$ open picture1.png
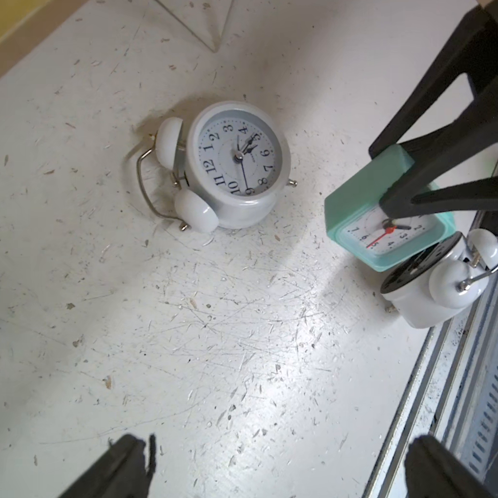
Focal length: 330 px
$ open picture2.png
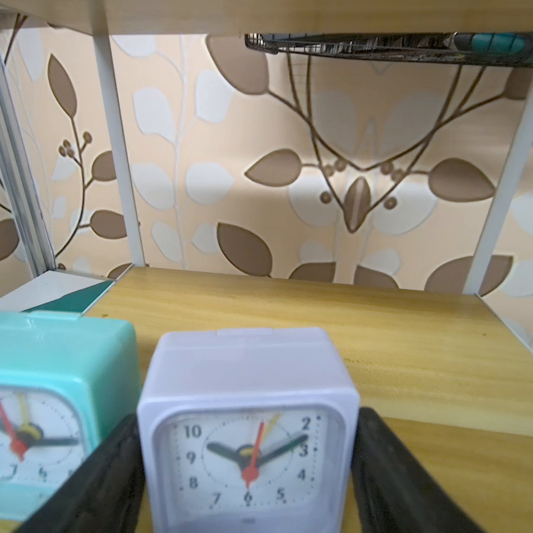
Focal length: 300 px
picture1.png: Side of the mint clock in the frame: right.
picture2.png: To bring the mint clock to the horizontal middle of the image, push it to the right.
